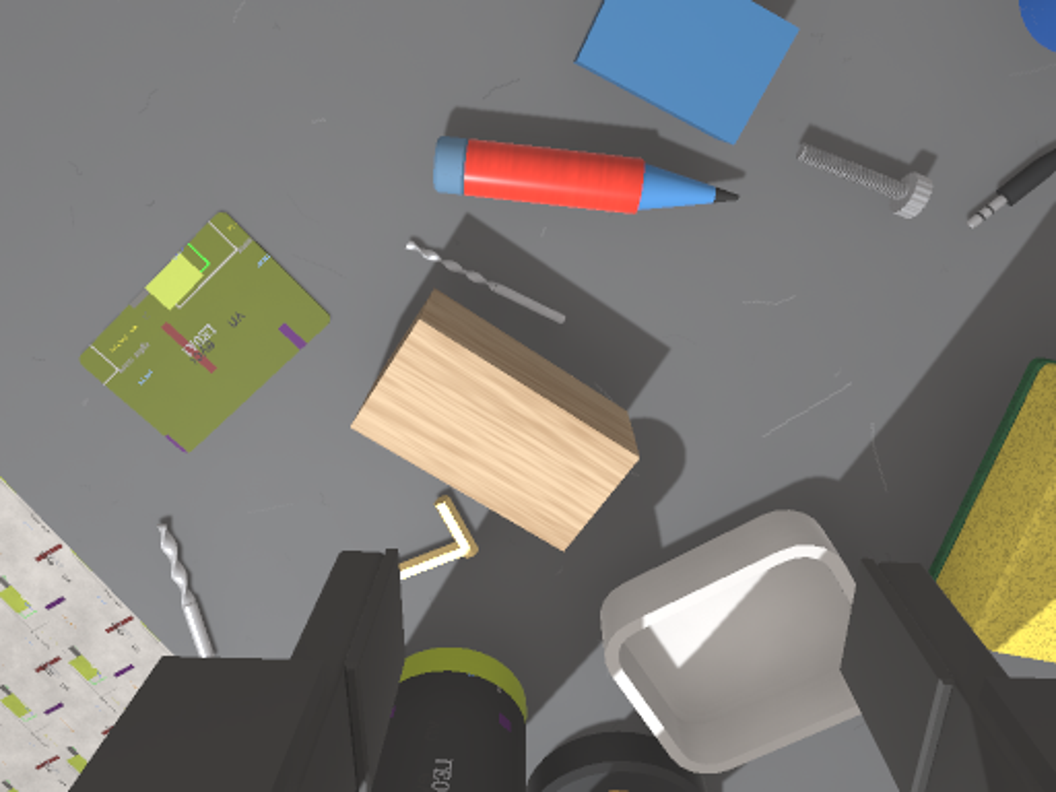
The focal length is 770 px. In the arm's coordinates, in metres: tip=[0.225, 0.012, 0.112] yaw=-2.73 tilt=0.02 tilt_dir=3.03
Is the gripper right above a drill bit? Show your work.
Drill bit: at (491, 285)
Going straight down, the gripper lands at: (568, 269)
Gap right in the image ≈ -0.027 m
Gap up in the image ≈ -0.005 m
Image right, in the arm's axes = (cos(yaw), sin(yaw)) = (cos(-2.73), sin(-2.73)) = (-0.916, -0.400)
Image up, in the arm's axes = (-sin(yaw), cos(yaw)) = (0.400, -0.916)
Move = gap right · image right + gap up · image up = -0.027 · (-0.916, -0.400) + (-0.005) · (0.400, -0.916) = (0.023, 0.015) m
Target = tip + move = (0.225, 0.012) + (0.023, 0.015) = (0.248, 0.027) m
Length of the move = √(0.023² + 0.015²) = 0.027 m
Lined up (within 0.02 m)? 0.027 ≥ 0.02, so no
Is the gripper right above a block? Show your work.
Block: at (498, 421)
Going straight down, the gripper lands at: (568, 269)
Gap right in the image ≈ -0.024 m
Gap up in the image ≈ -0.043 m
Image right, in the arm's axes = (cos(yaw), sin(yaw)) = (cos(-2.73), sin(-2.73)) = (-0.916, -0.400)
Image up, in the arm's axes = (-sin(yaw), cos(yaw)) = (0.400, -0.916)
Move = gap right · image right + gap up · image up = -0.024 · (-0.916, -0.400) + (-0.043) · (0.400, -0.916) = (0.005, 0.049) m
Target = tip + move = (0.225, 0.012) + (0.005, 0.049) = (0.230, 0.061) m
Length of the move = √(0.005² + 0.049²) = 0.049 m
Lined up (within 0.02 m)? 0.049 ≥ 0.02, so no
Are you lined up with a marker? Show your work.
Marker: at (564, 178)
Going straight down, the gripper lands at: (568, 269)
Gap right in the image ≈ -0.003 m
Gap up in the image ≈ 0.034 m
Image right, in the arm's axes = (cos(yaw), sin(yaw)) = (cos(-2.73), sin(-2.73)) = (-0.916, -0.400)
Image up, in the arm's axes = (-sin(yaw), cos(yaw)) = (0.400, -0.916)
Move = gap right · image right + gap up · image up = -0.003 · (-0.916, -0.400) + 0.034 · (0.400, -0.916) = (0.016, -0.030) m
Target = tip + move = (0.225, 0.012) + (0.016, -0.030) = (0.241, -0.018) m
Length of the move = √(0.016² + (-0.030)²) = 0.034 m
Lined up (within 0.02 m)? 0.034 ≥ 0.02, so no
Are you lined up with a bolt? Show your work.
Bolt: at (896, 190)
Going straight down, the gripper lands at: (568, 269)
Gap right in the image ≈ 0.109 m
Gap up in the image ≈ 0.029 m
Image right, in the arm's axes = (cos(yaw), sin(yaw)) = (cos(-2.73), sin(-2.73)) = (-0.916, -0.400)
Image up, in the arm's axes = (-sin(yaw), cos(yaw)) = (0.400, -0.916)
Move = gap right · image right + gap up · image up = 0.109 · (-0.916, -0.400) + 0.029 · (0.400, -0.916) = (-0.088, -0.070) m
Target = tip + move = (0.225, 0.012) + (-0.088, -0.070) = (0.137, -0.058) m
Length of the move = √((-0.088)² + (-0.070)²) = 0.112 m
Lined up (within 0.02 m)? 0.112 ≥ 0.02, so no
